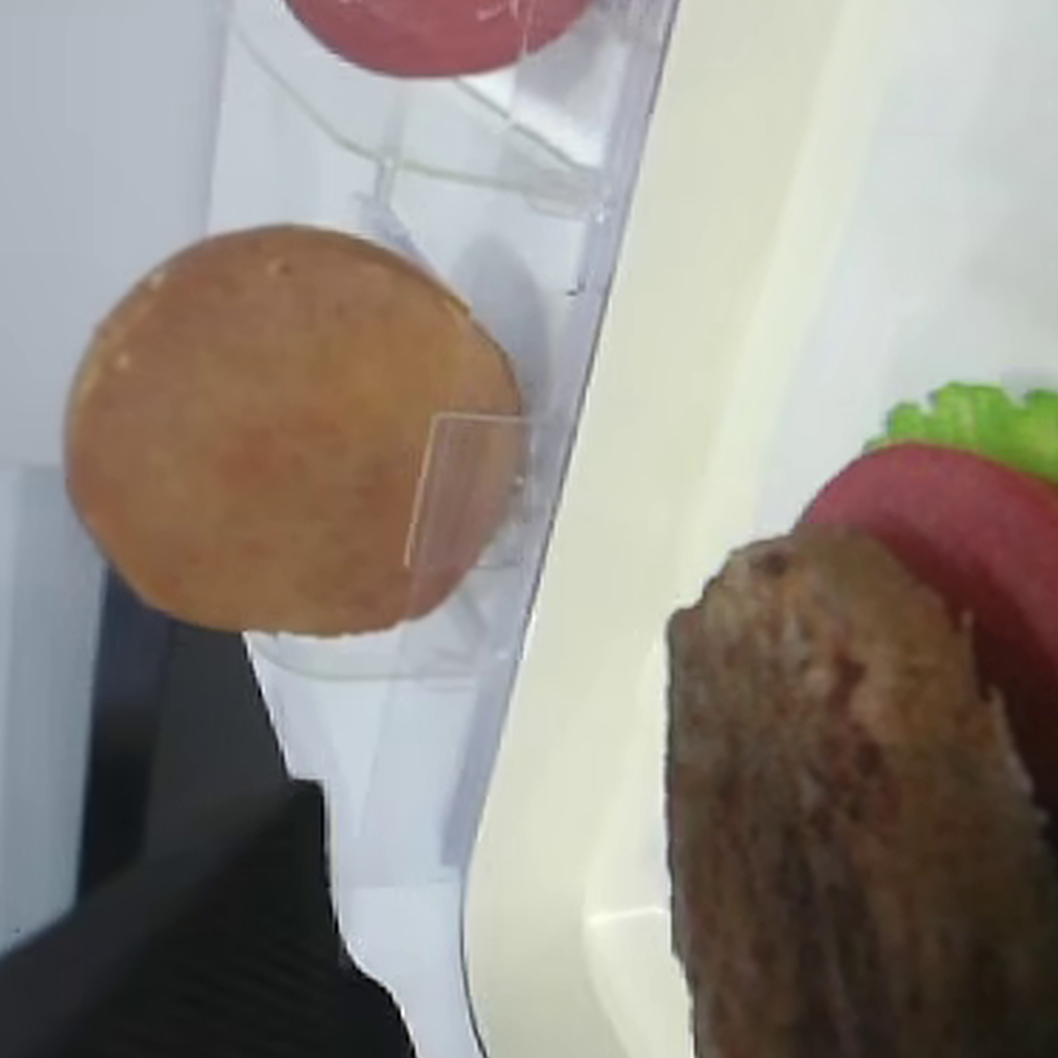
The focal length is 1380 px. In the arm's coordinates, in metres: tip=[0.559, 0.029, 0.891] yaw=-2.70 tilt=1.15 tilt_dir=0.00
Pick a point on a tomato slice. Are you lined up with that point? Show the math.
Tomato slice: pixel (1045, 629)
Where the gripper would land, going straight down: (834, 845)
Offset right in the picture ≈ 0.003 m
Offset up in the picture ≈ 0.021 m
Picture right, in the arm's axes = (cos(yaw), sin(yaw)) = (cos(-2.70), sin(-2.70)) = (-0.904, -0.427)
Picture up, in the arm's axes = (-sin(yaw), cos(yaw)) = (0.427, -0.904)
Move = offset right × picture right + offset up × picture up = 0.003 × (-0.904, -0.427) + 0.021 × (0.427, -0.904) = (0.006, -0.020) m
Target = tip + move = (0.559, 0.029) + (0.006, -0.020) = (0.565, 0.009) m
Distance to move = √(0.006² + (-0.020)²) = 0.021 m
Lined up (within 0.02 m)? 0.021 ≥ 0.02, so no
